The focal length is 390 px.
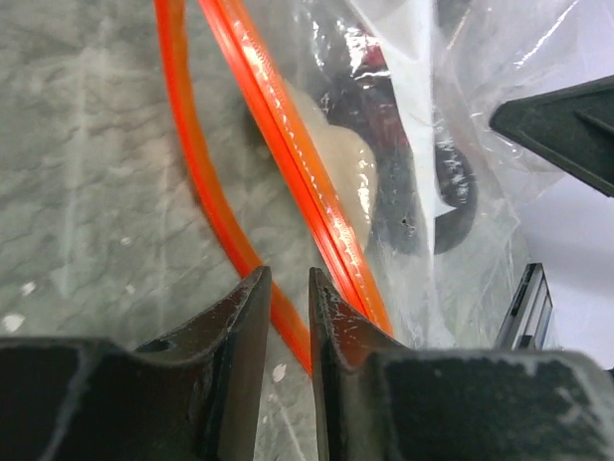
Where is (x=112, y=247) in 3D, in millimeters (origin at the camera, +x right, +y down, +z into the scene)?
(-59, 5, 117)

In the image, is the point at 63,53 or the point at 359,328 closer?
the point at 359,328

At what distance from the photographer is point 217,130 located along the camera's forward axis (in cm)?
15.5

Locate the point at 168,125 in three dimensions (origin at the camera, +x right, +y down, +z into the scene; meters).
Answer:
(-0.049, -0.037, 0.138)

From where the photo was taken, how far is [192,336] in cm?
8.2

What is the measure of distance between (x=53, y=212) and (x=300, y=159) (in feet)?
0.23

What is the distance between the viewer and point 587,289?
0.58 m

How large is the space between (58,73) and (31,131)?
2.1 centimetres

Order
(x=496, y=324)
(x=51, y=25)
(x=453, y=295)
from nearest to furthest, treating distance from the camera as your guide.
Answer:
(x=51, y=25)
(x=453, y=295)
(x=496, y=324)

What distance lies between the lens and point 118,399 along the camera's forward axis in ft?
0.12

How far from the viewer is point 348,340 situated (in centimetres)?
7.8

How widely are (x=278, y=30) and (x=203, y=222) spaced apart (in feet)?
0.32

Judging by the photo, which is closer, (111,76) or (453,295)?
(111,76)

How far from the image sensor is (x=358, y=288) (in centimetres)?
11.8

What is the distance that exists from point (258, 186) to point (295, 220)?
0.99 inches

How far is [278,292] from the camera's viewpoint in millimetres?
162

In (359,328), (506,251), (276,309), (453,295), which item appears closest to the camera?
(359,328)

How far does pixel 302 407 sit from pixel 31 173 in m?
0.13

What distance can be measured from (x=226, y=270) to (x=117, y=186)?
0.05 metres

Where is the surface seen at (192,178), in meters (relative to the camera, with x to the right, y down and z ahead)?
(-0.042, -0.019, 0.142)

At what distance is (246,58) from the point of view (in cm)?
10.4

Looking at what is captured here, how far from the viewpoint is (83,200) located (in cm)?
11.2

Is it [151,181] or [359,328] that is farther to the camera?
[151,181]
